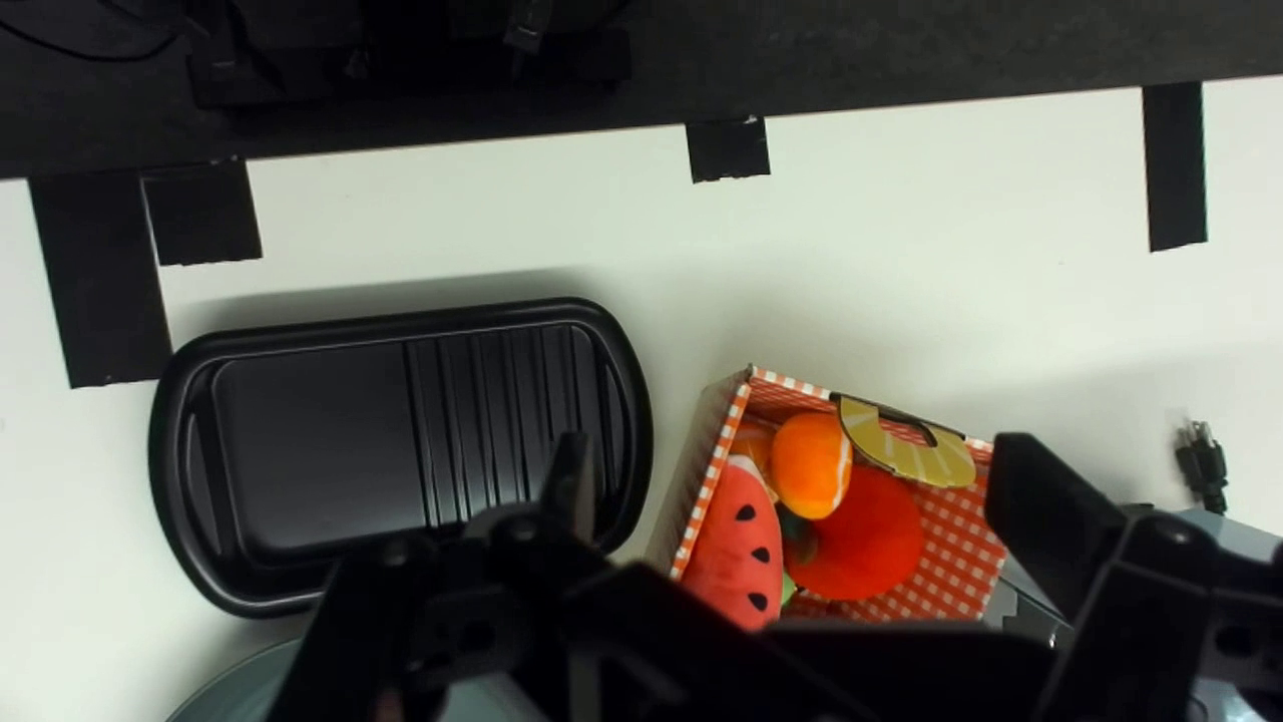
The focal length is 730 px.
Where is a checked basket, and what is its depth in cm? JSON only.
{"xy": [946, 572], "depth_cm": 40.8}
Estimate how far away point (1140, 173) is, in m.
0.498
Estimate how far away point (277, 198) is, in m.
0.392
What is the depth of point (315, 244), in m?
0.399
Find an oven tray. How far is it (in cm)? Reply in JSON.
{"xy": [322, 452], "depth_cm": 41.4}
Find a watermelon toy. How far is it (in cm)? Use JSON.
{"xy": [741, 552], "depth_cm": 35.9}
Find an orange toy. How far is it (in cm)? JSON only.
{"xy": [809, 466], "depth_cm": 37.9}
